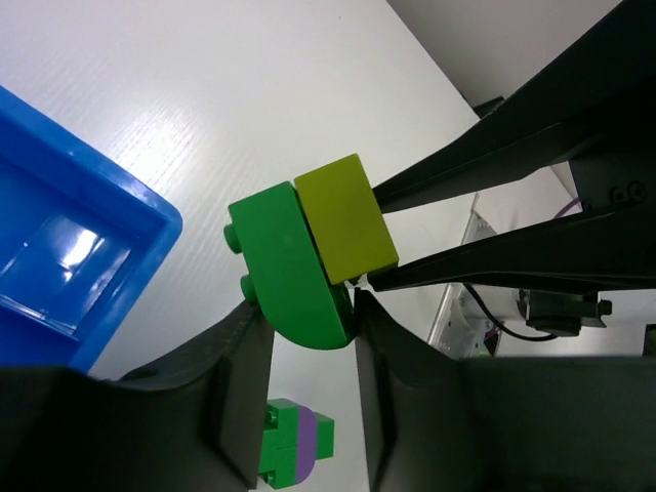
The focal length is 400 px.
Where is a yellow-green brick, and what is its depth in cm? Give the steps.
Position in the image: (335, 194)
Endpoints: (324, 166), (365, 273)
Size in pixels = √((365 - 324)² + (273 - 166)²) = 115 px
True size ≈ 3.1 cm
Distance = focal length · true size / size in pixels = 400 · 3.1 / 115 = 10.8 cm
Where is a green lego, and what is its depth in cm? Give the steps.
Position in the image: (309, 310)
Endpoints: (246, 198), (324, 348)
Size in pixels = √((324 - 246)² + (348 - 198)²) = 169 px
True size ≈ 4.6 cm
Distance = focal length · true size / size in pixels = 400 · 4.6 / 169 = 10.9 cm
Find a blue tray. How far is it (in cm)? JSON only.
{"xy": [87, 235], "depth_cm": 28.4}
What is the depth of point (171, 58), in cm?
33.4
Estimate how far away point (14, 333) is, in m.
0.26
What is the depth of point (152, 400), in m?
0.05
